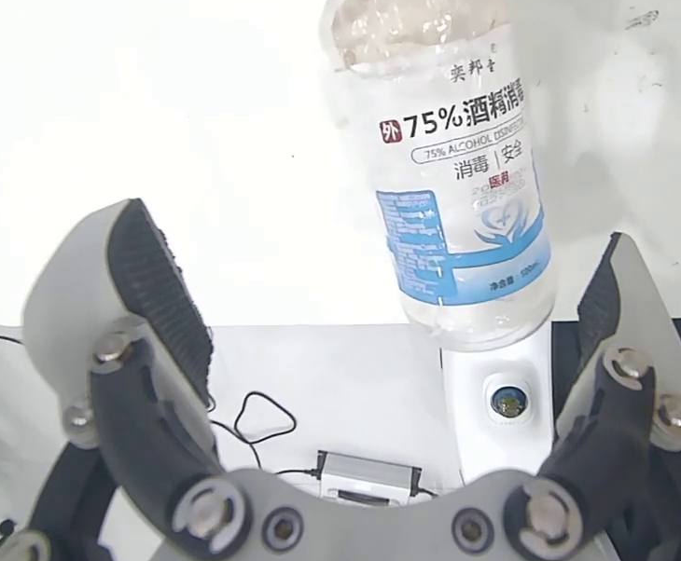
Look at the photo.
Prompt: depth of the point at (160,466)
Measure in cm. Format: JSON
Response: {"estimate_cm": 7.3}

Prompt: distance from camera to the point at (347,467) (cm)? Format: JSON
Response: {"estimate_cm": 129.4}

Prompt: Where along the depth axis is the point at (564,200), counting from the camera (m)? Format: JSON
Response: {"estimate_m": 0.197}

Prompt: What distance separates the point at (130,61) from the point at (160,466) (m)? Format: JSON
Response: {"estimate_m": 0.198}

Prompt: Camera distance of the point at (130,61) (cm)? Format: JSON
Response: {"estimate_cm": 20.4}

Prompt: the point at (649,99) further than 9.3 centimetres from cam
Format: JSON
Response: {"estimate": true}

